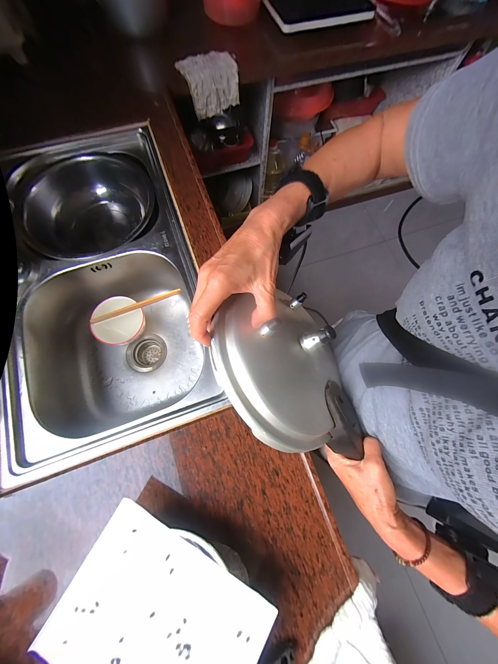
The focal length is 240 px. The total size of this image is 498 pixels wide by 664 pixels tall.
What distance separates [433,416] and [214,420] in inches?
12.59

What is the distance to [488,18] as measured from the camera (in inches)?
34.46

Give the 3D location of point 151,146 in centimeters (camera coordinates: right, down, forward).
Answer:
(-25.8, -49.6, 61.7)

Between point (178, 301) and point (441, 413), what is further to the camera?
point (178, 301)

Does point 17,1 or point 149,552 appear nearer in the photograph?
point 149,552

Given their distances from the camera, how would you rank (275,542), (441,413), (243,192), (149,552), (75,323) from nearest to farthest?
(441,413) → (149,552) → (275,542) → (75,323) → (243,192)

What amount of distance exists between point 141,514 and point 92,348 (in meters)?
0.479

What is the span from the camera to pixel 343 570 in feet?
1.214

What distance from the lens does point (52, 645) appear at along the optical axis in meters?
0.296

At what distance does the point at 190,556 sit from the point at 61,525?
221 millimetres

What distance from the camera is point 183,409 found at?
0.443 m

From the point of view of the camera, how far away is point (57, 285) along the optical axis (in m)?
0.531

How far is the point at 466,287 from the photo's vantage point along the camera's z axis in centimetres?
17.5

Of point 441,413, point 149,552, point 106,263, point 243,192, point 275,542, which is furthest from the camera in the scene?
point 243,192

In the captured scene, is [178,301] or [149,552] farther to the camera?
[178,301]

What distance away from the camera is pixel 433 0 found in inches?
31.83

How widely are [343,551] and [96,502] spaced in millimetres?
400

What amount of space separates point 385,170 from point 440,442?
299 mm

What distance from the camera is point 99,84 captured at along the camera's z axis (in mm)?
913

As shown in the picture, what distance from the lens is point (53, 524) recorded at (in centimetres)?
37.3

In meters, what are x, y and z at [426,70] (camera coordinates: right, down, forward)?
(0.851, -1.260, 1.114)

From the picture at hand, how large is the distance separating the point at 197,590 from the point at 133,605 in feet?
0.265

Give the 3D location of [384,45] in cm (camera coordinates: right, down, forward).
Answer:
(46.2, -98.5, 79.3)
